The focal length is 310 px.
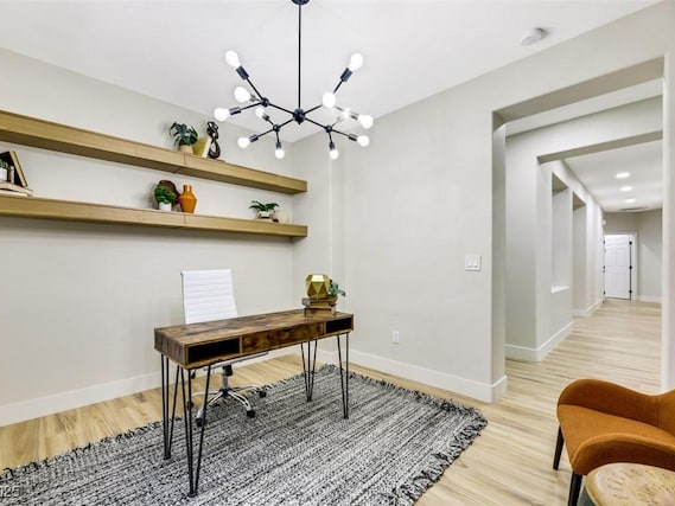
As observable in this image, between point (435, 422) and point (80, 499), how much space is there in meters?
2.10

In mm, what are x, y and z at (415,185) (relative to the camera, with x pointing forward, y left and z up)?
(3082, -765, 666)

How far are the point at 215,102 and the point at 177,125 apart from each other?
43 centimetres

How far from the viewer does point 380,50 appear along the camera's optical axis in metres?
2.34

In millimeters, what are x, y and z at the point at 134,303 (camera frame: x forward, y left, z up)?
(2784, 1828, -457)

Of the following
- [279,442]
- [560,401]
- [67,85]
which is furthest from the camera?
[67,85]

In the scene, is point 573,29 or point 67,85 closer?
point 573,29

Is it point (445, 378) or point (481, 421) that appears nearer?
point (481, 421)

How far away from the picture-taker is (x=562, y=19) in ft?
6.66

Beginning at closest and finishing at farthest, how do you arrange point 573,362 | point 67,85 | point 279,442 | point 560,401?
point 560,401, point 279,442, point 67,85, point 573,362

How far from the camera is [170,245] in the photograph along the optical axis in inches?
120

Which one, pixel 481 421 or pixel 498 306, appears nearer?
pixel 481 421

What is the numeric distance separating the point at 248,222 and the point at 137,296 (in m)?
1.26

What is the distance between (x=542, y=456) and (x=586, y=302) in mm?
6361

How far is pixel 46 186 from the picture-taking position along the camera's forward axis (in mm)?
2395

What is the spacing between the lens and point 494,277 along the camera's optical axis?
2.64 m

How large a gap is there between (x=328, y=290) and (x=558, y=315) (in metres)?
3.95

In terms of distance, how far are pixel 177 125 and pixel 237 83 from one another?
0.74 meters

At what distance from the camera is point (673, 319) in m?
1.82

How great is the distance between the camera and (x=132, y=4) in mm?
1898

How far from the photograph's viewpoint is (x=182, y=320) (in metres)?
3.06

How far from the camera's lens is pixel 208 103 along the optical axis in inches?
121

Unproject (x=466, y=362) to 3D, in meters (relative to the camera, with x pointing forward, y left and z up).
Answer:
(2.74, -1.12, -0.95)
